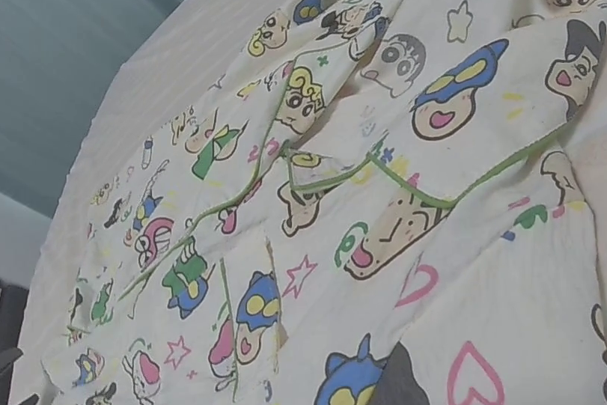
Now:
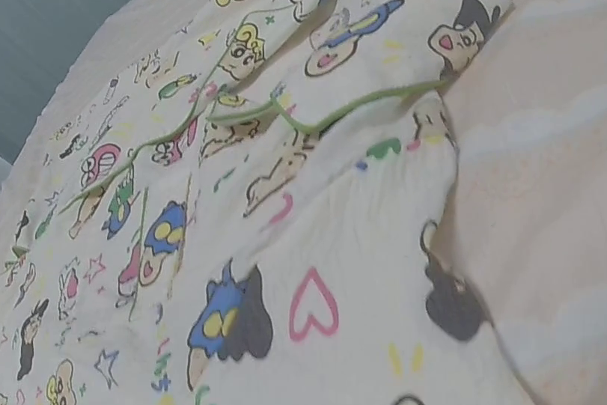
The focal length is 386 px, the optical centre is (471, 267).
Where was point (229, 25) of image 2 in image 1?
[269, 73]
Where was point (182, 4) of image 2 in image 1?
[201, 41]
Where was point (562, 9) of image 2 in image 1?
out of view
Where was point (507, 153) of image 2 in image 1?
out of view
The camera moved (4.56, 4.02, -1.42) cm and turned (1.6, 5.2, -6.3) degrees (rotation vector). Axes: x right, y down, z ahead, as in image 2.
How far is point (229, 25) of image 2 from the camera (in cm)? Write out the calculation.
Match in image 1: (269, 73)
Lens distortion: too large to triangulate
Depth by eye ≈ 28.3 cm
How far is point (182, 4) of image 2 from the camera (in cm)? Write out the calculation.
Match in image 1: (201, 41)
Lens distortion: too large to triangulate
Depth by eye ≈ 44.9 cm
